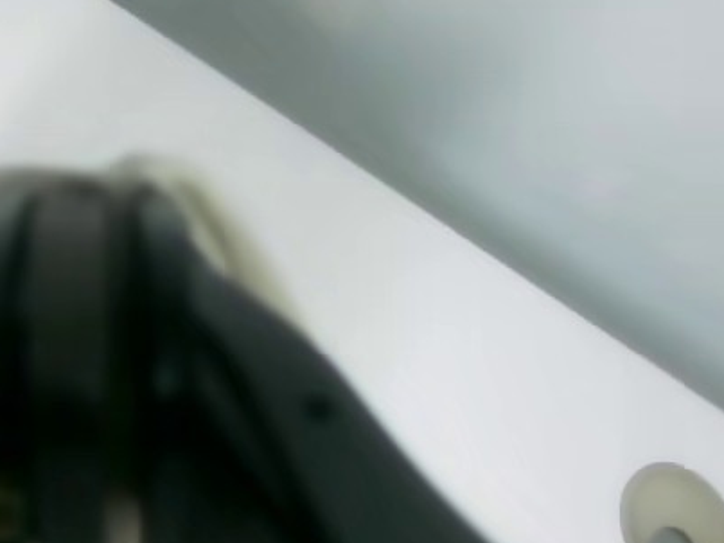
From the camera's viewpoint, the closer of point x=351, y=329 and point x=588, y=47 is point x=351, y=329.
The image puts point x=723, y=477 at a depth of 60 cm.
From where the picture was taken, point x=705, y=8 is about 56 cm away.
The z-distance from the camera to point x=173, y=464 is 10 cm.
When point x=507, y=486 and point x=308, y=383 are compared by distance to the camera, the closer is point x=308, y=383.
